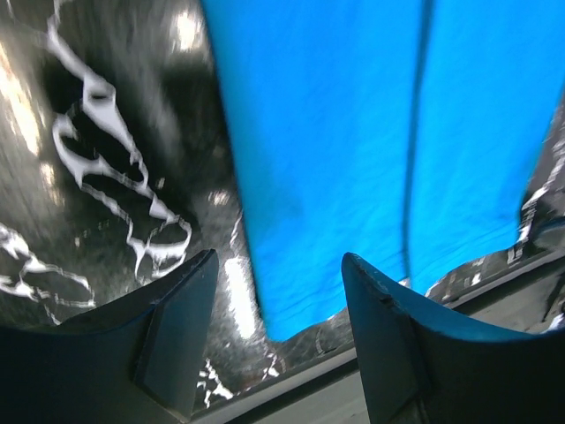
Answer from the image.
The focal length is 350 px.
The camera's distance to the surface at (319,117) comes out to 15.1 cm.
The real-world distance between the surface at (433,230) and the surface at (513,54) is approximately 10.7 cm.
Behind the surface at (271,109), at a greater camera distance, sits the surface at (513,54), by 3.8 cm.
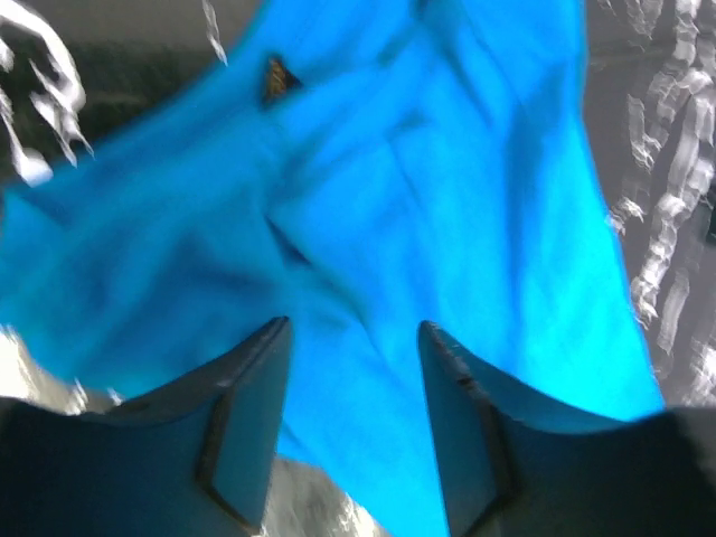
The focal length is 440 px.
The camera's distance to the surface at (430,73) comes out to 16.1 cm.
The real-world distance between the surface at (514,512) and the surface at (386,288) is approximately 11.5 cm.
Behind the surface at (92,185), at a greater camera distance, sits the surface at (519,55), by 5.9 cm.
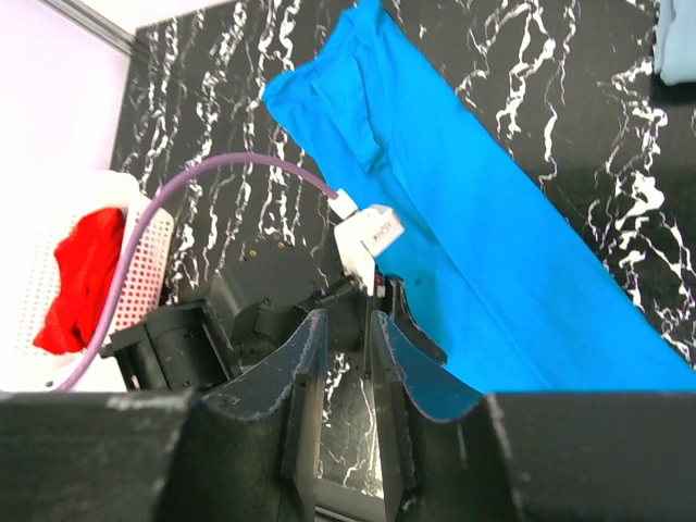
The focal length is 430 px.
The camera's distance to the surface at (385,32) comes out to 54.9 cm.
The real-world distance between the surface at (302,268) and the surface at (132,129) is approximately 65.7 cm.
